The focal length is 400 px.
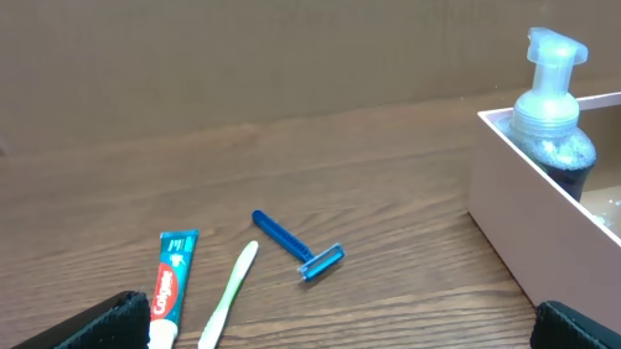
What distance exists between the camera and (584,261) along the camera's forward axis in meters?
0.212

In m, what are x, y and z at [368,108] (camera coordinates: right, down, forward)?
(0.090, -0.102, 0.613)

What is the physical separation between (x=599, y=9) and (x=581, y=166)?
0.446 meters

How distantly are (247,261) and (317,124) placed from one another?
283 millimetres

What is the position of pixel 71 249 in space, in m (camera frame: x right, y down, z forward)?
(-0.234, 0.074, 0.410)

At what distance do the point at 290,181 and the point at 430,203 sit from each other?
0.159 metres

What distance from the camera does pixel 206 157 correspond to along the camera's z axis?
543mm

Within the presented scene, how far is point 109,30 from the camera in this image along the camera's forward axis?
535 millimetres

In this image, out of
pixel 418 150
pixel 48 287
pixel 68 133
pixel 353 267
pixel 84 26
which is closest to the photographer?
pixel 353 267

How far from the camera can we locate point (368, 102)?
60.9 centimetres

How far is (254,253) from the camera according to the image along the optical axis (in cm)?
36.6

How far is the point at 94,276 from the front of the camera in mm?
371

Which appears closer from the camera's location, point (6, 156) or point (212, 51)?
point (212, 51)

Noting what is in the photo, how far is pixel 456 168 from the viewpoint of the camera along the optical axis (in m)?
0.441

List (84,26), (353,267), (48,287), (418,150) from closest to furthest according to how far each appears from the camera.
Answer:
1. (353,267)
2. (48,287)
3. (418,150)
4. (84,26)

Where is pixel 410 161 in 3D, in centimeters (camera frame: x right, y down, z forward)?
(11.9, -1.5, 46.7)

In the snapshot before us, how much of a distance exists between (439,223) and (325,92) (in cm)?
30.0

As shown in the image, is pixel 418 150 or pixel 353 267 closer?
pixel 353 267

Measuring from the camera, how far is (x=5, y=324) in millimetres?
337

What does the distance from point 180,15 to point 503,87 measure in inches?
18.96

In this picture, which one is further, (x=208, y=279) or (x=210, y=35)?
(x=210, y=35)

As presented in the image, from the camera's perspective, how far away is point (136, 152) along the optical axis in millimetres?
581

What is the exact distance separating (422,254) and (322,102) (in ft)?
1.081
